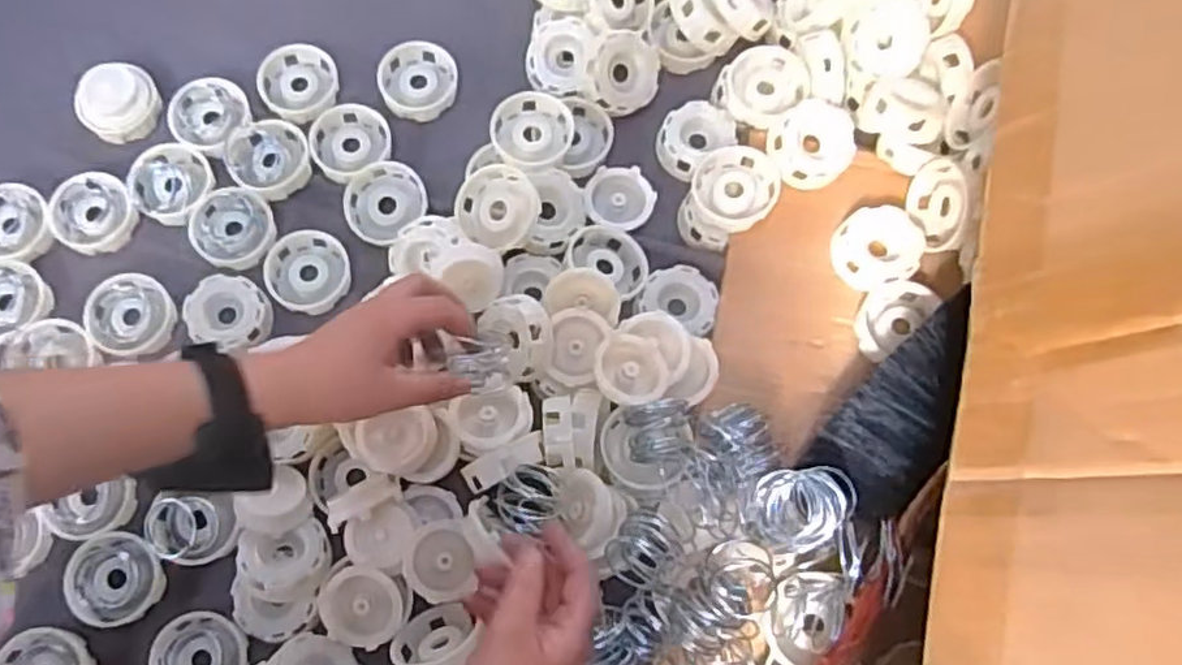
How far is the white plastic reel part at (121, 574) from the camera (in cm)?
55.3
